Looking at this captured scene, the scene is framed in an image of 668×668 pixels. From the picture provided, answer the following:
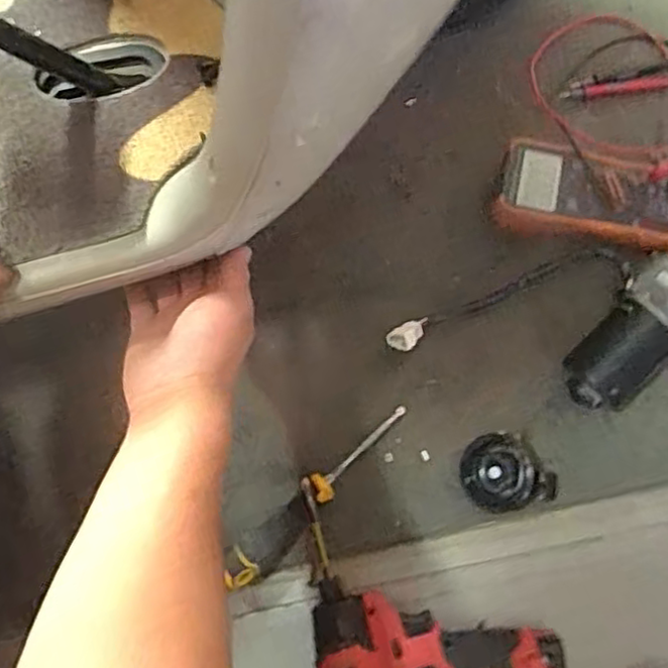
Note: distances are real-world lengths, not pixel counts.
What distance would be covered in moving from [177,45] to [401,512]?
421 millimetres

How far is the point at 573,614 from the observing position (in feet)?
1.878

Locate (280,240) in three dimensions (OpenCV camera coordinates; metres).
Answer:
(-0.056, -0.099, 0.701)

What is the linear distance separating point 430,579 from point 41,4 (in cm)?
56.5

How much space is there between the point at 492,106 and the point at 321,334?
30.9 centimetres

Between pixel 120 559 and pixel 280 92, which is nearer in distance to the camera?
pixel 280 92

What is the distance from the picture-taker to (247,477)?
62.8 centimetres

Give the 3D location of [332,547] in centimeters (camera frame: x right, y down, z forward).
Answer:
(0.0, 18.2, 60.8)

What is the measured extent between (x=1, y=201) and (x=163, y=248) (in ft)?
0.387

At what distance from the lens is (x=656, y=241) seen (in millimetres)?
606

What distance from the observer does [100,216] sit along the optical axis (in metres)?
0.444

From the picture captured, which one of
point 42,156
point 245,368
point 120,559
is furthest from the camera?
point 245,368

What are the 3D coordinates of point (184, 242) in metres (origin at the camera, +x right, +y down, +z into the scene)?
(-0.096, -0.059, 0.431)

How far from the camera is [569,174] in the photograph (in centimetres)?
62.4

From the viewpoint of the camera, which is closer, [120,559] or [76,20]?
[120,559]

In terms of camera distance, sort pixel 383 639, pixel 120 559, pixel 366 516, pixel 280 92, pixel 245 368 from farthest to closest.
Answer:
pixel 245 368, pixel 366 516, pixel 383 639, pixel 120 559, pixel 280 92

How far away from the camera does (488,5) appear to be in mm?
699

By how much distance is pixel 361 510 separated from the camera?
2.005 ft

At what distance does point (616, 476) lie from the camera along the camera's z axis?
0.597 metres

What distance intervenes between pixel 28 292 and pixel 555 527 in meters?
0.460

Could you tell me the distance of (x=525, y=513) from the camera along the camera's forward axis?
0.600 meters

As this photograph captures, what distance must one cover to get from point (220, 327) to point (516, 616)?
0.356 metres
